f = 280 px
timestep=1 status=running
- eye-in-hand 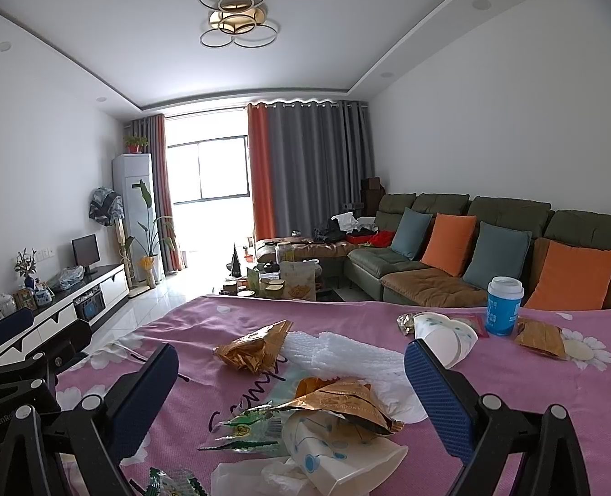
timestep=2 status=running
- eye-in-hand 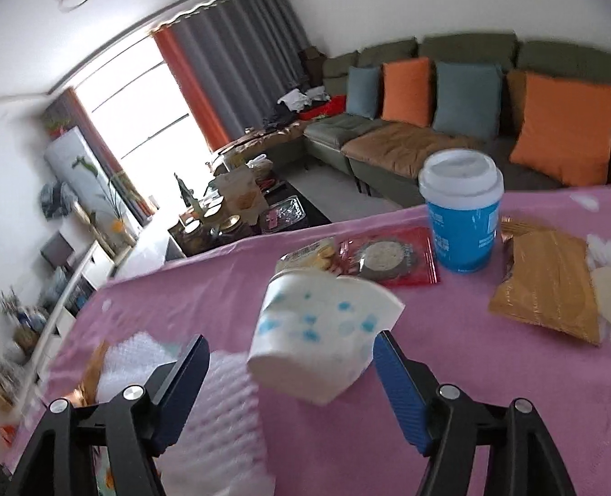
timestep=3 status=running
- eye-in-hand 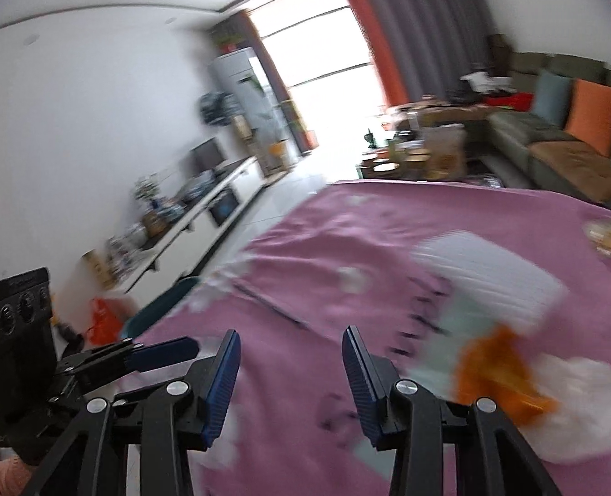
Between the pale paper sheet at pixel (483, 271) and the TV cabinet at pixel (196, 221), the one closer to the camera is the pale paper sheet.
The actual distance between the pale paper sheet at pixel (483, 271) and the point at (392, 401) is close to 0.18 meters.
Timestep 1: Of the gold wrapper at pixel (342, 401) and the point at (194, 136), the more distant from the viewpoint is the point at (194, 136).
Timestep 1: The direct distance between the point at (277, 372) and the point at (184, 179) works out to 3.86 meters.
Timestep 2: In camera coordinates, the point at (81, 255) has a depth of 2.12 meters.
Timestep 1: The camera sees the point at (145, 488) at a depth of 0.11 meters.
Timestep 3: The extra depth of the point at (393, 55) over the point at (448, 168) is 1.65 meters.
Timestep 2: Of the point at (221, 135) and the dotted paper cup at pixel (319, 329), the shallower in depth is the dotted paper cup at pixel (319, 329).
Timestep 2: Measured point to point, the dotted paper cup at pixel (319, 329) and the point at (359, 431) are 0.06 meters apart.
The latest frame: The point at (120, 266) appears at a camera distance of 1.50 meters.
